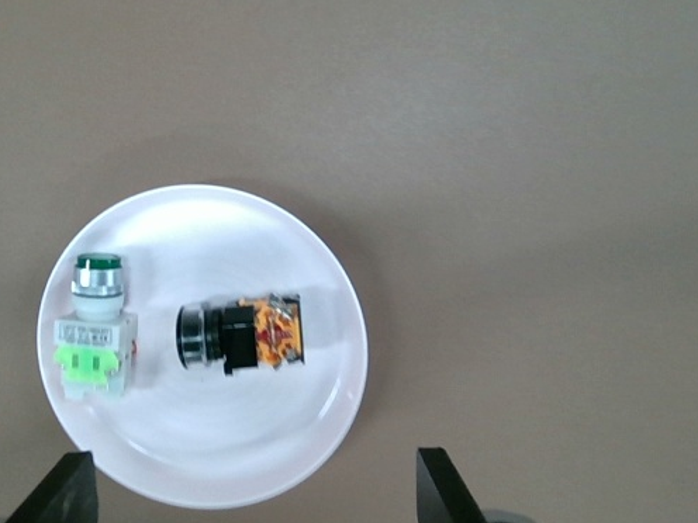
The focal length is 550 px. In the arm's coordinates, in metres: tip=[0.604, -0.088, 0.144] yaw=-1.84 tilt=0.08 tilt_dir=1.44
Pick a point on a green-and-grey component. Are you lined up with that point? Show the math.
Green-and-grey component: at (93, 331)
Where the gripper would land: (288, 344)
Error right in the image ≈ -0.104 m
Error up in the image ≈ 0.008 m
Image right, in the arm's axes = (cos(yaw), sin(yaw)) = (cos(-1.84), sin(-1.84)) = (-0.266, -0.964)
Image up, in the arm's axes = (-sin(yaw), cos(yaw)) = (0.964, -0.266)
Move = error right × image right + error up × image up = -0.104 × (-0.266, -0.964) + 0.008 × (0.964, -0.266) = (0.035, 0.098) m
New position = tip + move = (0.604, -0.088) + (0.035, 0.098) = (0.639, 0.010) m
Distance to move = √(0.035² + 0.098²) = 0.104 m
Lined up (within 0.02 m)? 0.104 ≥ 0.02, so no
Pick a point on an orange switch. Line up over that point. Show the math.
Orange switch: at (239, 336)
Where the gripper would land: (288, 344)
Error right in the image ≈ -0.025 m
Error up in the image ≈ 0.004 m
Image right, in the arm's axes = (cos(yaw), sin(yaw)) = (cos(-1.84), sin(-1.84)) = (-0.266, -0.964)
Image up, in the arm's axes = (-sin(yaw), cos(yaw)) = (0.964, -0.266)
Move = error right × image right + error up × image up = -0.025 × (-0.266, -0.964) + 0.004 × (0.964, -0.266) = (0.011, 0.023) m
New position = tip + move = (0.604, -0.088) + (0.011, 0.023) = (0.615, -0.065) m
Distance to move = √(0.011² + 0.023²) = 0.025 m
Lined up to begin with (within 0.02 m)? 0.025 ≥ 0.02, so no
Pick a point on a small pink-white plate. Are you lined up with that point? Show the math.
Small pink-white plate: at (218, 450)
Where the gripper would land: (288, 344)
Error right in the image ≈ -0.045 m
Error up in the image ≈ -0.074 m
Image right, in the arm's axes = (cos(yaw), sin(yaw)) = (cos(-1.84), sin(-1.84)) = (-0.266, -0.964)
Image up, in the arm's axes = (-sin(yaw), cos(yaw)) = (0.964, -0.266)
Move = error right × image right + error up × image up = -0.045 × (-0.266, -0.964) + (-0.074) × (0.964, -0.266) = (-0.059, 0.063) m
New position = tip + move = (0.604, -0.088) + (-0.059, 0.063) = (0.545, -0.025) m
Distance to move = √((-0.059)² + 0.063²) = 0.086 m
Lined up (within 0.02 m)? 0.086 ≥ 0.02, so no
